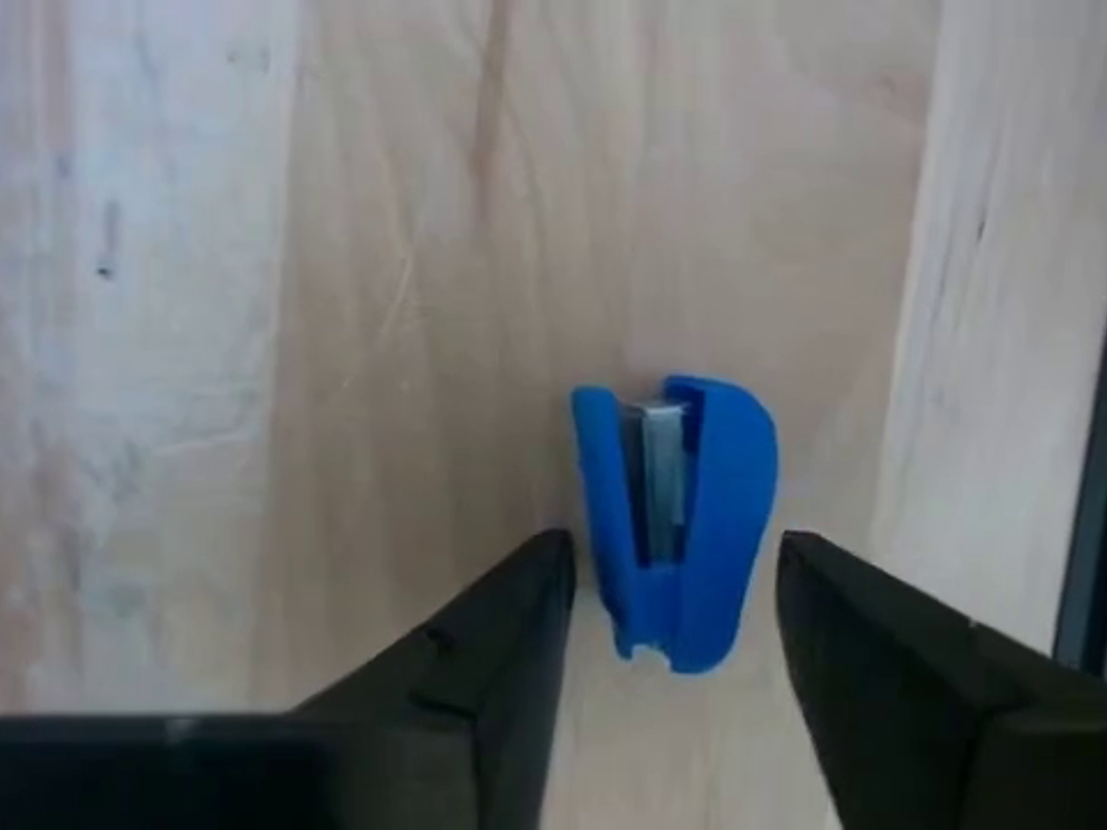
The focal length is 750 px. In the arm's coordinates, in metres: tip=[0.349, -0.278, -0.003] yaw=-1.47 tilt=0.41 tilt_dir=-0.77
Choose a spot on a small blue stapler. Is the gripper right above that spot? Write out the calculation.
Small blue stapler: at (674, 519)
Going straight down, the gripper lands at: (663, 553)
Offset right in the image ≈ -0.010 m
Offset up in the image ≈ 0.011 m
Image right, in the arm's axes = (cos(yaw), sin(yaw)) = (cos(-1.47), sin(-1.47)) = (0.101, -0.995)
Image up, in the arm's axes = (-sin(yaw), cos(yaw)) = (0.995, 0.101)
Move = offset right × image right + offset up × image up = -0.010 × (0.101, -0.995) + 0.011 × (0.995, 0.101) = (0.010, 0.011) m
Target = tip + move = (0.349, -0.278) + (0.010, 0.011) = (0.359, -0.267) m
Distance to move = √(0.010² + 0.011²) = 0.015 m
Lined up (within 0.02 m)? 0.015 < 0.02, so yes
